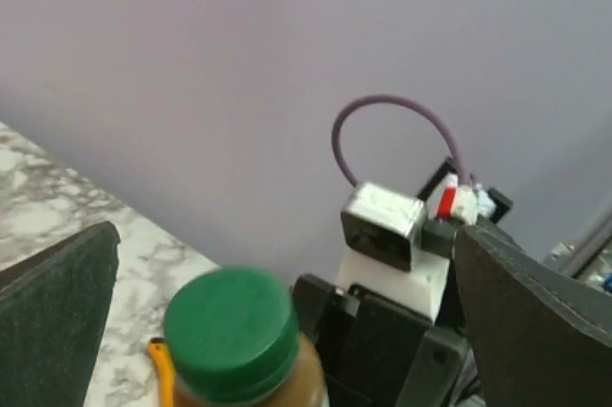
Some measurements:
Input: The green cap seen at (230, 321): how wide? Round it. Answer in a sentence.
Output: A grasp on the green cap seen at (230, 321) requires a jaw opening of about 4 cm.
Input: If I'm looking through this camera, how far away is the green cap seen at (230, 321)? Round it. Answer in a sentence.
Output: Looking through the camera, the green cap seen at (230, 321) is about 17 cm away.
